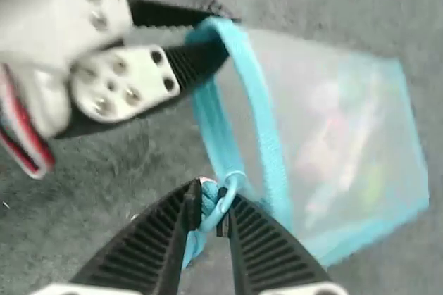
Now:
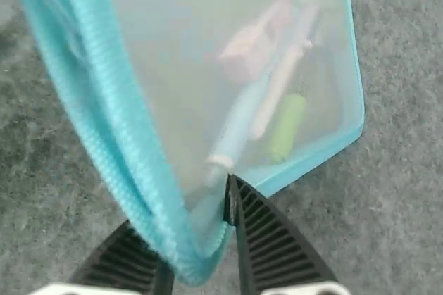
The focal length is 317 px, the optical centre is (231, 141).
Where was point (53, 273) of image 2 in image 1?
hidden
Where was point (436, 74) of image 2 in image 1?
out of view
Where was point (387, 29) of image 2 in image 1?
[427, 146]
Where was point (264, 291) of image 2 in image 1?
on the gripper
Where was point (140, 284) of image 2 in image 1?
on the gripper
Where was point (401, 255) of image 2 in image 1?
out of view
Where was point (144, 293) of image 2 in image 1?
on the gripper
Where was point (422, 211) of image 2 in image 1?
out of view
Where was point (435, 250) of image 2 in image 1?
out of view
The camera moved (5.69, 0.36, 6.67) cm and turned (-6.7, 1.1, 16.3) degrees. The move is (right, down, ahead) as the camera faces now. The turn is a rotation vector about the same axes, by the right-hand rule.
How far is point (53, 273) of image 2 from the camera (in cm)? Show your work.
Match in image 1: hidden, so can't triangulate
Depth by eye ≈ 18.2 cm
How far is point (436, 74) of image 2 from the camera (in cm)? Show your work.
Match in image 1: out of view, so can't triangulate
Depth by eye ≈ 26.7 cm
